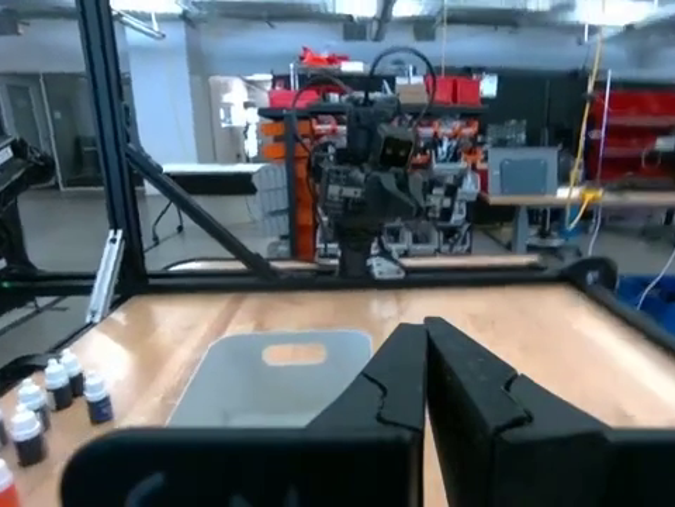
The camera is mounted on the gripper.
- Please tell me the depth of pixel (x=184, y=54) as seen from the camera.
[A] 486 cm
[B] 231 cm
[C] 110 cm
- A
- Of the two, pixel (x=288, y=413) and pixel (x=502, y=272), which is closest to the camera?
[A] pixel (x=288, y=413)
[B] pixel (x=502, y=272)
- A
- What's the camera's distance to pixel (x=637, y=133)?
[A] 1560 cm
[B] 620 cm
[C] 983 cm
[D] 391 cm
- D
- checking depth order, pixel (x=179, y=407) or pixel (x=58, y=327) nearer the camera?
[A] pixel (x=179, y=407)
[B] pixel (x=58, y=327)
- A
- Is pixel (x=40, y=27) less than 200 cm away from where the picture was taken?
[A] No
[B] Yes
- A
- Determine the distance from pixel (x=40, y=27) to pixel (x=179, y=407).
[A] 340 cm
[B] 566 cm
- B
